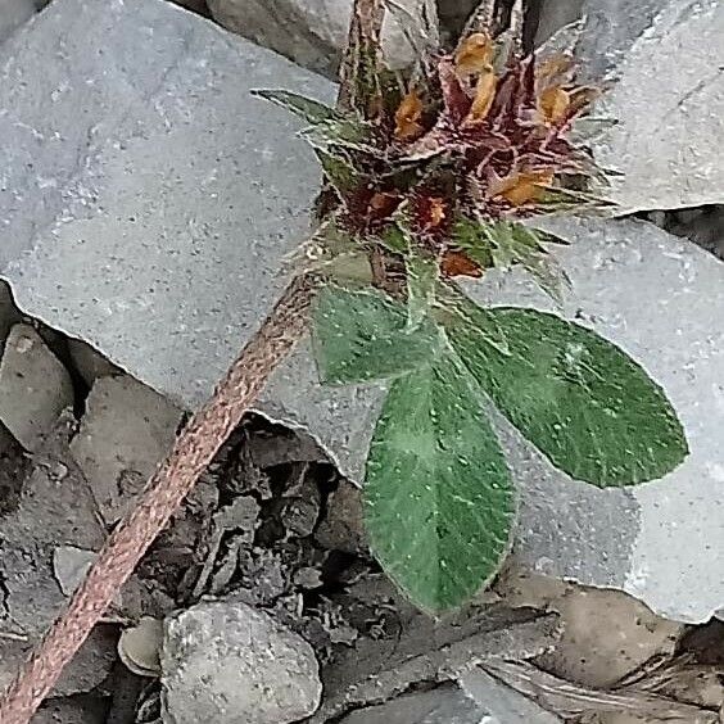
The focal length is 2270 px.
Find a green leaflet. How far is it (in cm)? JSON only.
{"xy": [438, 489], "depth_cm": 10.3}
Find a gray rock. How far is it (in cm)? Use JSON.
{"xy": [122, 440], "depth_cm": 12.1}
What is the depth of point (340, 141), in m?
0.096
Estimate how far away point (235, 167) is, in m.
0.114
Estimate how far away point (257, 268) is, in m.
0.114
